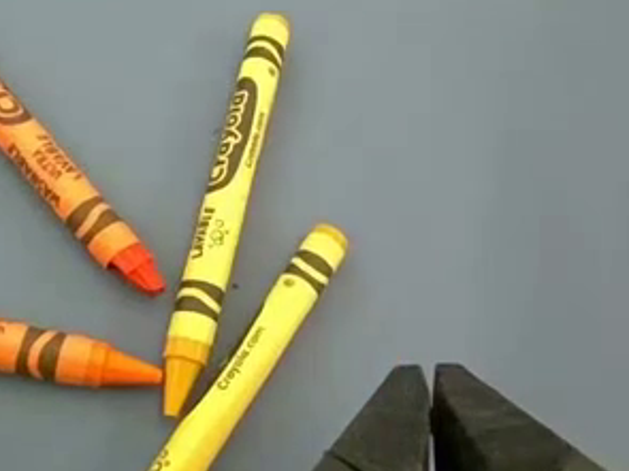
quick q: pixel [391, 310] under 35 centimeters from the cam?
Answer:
Yep
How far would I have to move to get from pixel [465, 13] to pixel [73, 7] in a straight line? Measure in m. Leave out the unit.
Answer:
0.100
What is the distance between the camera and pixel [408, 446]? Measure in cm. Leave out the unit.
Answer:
7.4
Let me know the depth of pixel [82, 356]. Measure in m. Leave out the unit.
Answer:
0.121
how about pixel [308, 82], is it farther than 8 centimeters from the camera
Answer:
Yep
